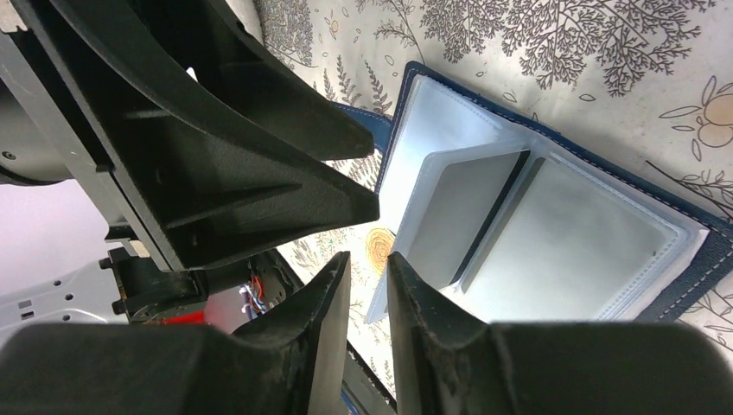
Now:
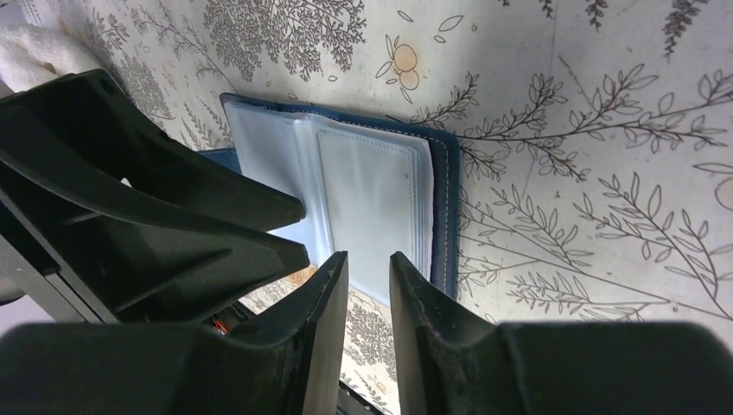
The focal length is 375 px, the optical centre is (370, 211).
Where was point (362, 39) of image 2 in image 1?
[668, 70]
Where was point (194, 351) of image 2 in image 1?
on the gripper
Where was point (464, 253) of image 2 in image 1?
hidden
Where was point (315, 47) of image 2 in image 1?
[583, 57]
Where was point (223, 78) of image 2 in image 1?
[414, 47]
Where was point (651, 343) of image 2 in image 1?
on the gripper
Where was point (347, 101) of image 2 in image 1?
[592, 127]
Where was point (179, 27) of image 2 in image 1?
out of view
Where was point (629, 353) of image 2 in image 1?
on the gripper
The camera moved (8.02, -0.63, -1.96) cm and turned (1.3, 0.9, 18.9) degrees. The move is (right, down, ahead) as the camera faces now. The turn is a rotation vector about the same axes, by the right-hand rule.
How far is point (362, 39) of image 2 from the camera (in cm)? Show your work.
In image 1: (668, 70)
Lens distortion: small
With the camera's turn undone = (668, 70) rotated by (-1.3, -0.9, -18.9) degrees = (597, -5)
Disparity in x = 597 - 362 = 235 px
Pixels from centre = 597 - 370 = 227 px
Depth = (focal length * move right - pixels from centre * move ahead) / disparity = (375 * 8.02 - 227 * (-1.96)) / 235 = (3007.5 - (-444.92)) / 235 = 3452.42 / 235 = 14.7 cm
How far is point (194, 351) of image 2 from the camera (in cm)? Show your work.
In image 1: it moves with the camera, so can't triangulate
Depth: about 3.2 cm
